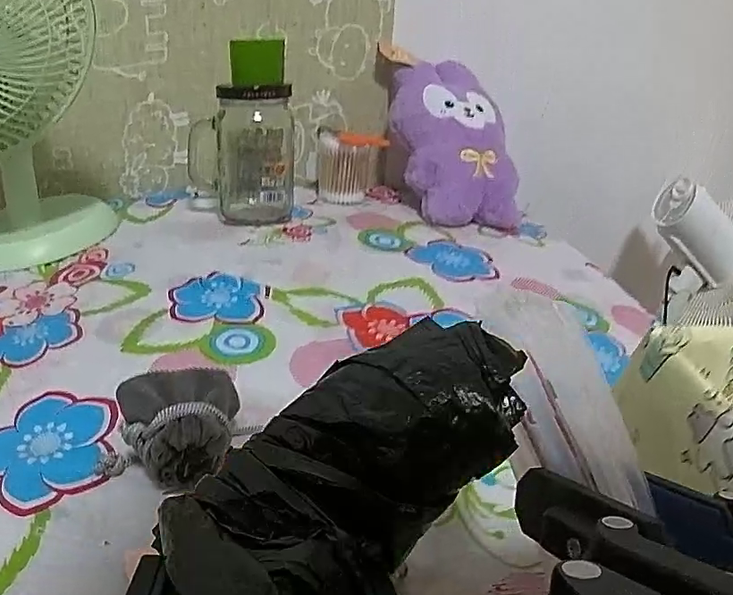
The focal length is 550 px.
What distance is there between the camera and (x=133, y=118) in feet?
1.896

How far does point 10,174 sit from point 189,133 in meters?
0.220

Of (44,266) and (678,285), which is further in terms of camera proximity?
(678,285)

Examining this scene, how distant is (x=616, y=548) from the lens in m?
0.085

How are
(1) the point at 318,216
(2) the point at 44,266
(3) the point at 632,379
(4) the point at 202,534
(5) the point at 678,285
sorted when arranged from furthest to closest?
(5) the point at 678,285 > (1) the point at 318,216 > (2) the point at 44,266 > (3) the point at 632,379 > (4) the point at 202,534

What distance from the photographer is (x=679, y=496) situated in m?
0.119

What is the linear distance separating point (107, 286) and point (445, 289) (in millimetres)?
269

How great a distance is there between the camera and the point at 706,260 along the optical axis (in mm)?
711

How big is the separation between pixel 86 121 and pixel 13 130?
209 mm

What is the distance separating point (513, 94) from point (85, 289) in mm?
592

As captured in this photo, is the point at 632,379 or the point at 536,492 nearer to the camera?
the point at 536,492

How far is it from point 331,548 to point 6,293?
412 mm

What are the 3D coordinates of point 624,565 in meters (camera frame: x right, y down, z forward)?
(0.048, 0.043, 0.082)

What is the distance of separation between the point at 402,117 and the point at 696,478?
1.676 feet

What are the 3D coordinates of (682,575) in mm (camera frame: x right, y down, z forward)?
(54, 40, 71)

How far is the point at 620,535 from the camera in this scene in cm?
9.0

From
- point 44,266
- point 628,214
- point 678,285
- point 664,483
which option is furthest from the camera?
point 628,214

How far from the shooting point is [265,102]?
489 millimetres

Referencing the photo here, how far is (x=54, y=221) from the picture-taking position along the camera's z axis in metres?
0.478

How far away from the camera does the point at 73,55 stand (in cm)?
36.2

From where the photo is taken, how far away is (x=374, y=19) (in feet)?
2.009

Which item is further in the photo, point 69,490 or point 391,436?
point 69,490

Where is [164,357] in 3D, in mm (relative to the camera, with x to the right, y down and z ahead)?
(-123, 35, 321)
